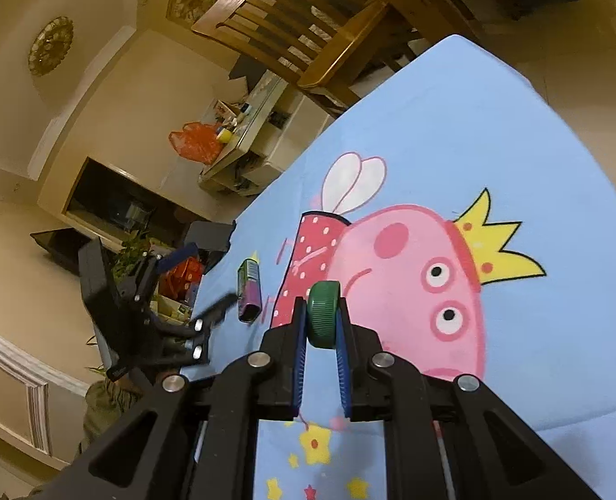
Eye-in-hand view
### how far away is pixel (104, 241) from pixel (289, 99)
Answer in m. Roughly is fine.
About 2.29 m apart.

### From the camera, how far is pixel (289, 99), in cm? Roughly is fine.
141 cm from the camera.

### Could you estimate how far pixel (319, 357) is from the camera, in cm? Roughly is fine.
The camera is 19 cm from pixel (319, 357).

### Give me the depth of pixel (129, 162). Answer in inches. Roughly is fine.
Its depth is about 112 in.

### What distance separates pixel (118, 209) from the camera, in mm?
It's roughly 3122 mm from the lens.

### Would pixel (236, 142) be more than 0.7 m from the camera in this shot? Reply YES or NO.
YES

